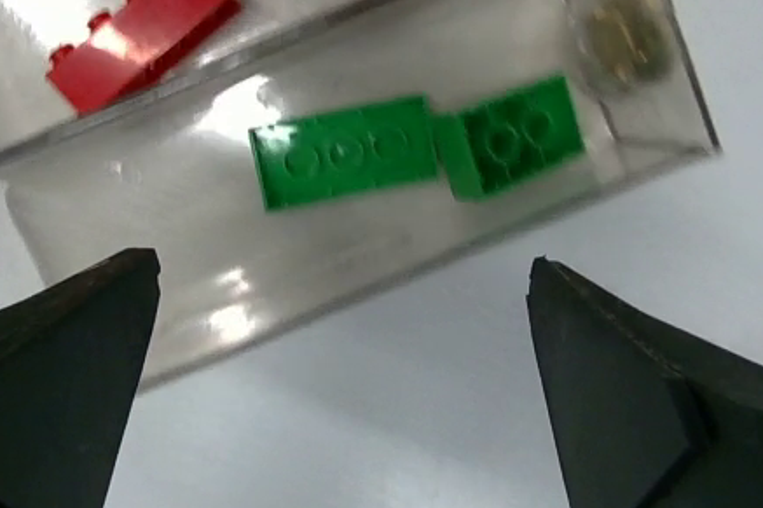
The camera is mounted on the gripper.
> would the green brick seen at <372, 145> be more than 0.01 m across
Yes
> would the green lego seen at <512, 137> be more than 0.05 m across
No
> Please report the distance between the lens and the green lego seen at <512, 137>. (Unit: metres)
Approximately 0.236 m
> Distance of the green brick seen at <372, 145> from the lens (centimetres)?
Approximately 24.4 cm
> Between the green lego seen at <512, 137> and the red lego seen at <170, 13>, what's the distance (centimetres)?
Approximately 12.0 cm
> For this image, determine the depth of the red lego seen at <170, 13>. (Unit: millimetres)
Approximately 215 mm
